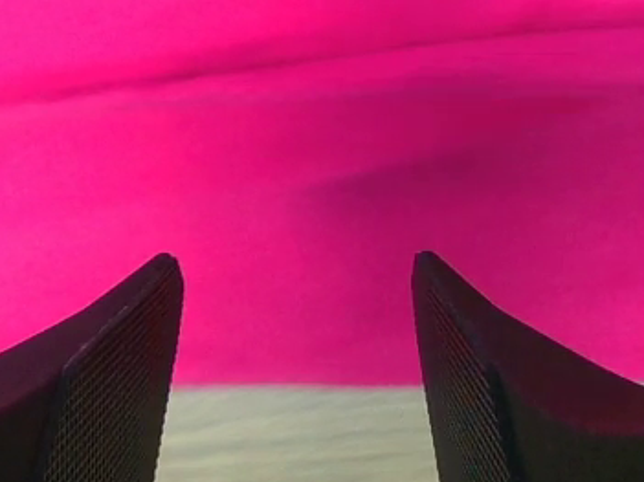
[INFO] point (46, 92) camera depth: 19 cm
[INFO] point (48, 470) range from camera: 8 cm
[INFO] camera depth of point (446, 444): 12 cm
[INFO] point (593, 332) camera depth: 18 cm
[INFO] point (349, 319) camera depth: 19 cm
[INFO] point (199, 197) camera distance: 19 cm
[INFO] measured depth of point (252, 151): 18 cm
